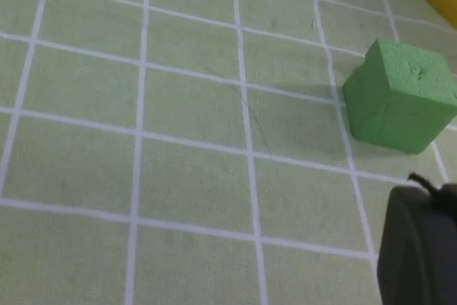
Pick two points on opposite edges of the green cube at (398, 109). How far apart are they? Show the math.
True span ≈ 4.7 cm
Endpoints: (389, 148), (415, 46)
Span in pixels = √((415 − 389)² + (148 − 46)²) = 105 px
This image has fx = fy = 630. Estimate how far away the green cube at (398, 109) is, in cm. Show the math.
Depth = focal length × true span / span in pixels = 630 × 4.7 / 105 = 28.2 cm
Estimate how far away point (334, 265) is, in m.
0.237
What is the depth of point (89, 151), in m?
0.237
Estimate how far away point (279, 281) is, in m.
0.225
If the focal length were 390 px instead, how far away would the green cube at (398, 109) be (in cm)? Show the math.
Depth = focal length × true span / span in pixels = 390 × 4.7 / 105 = 17.5 cm
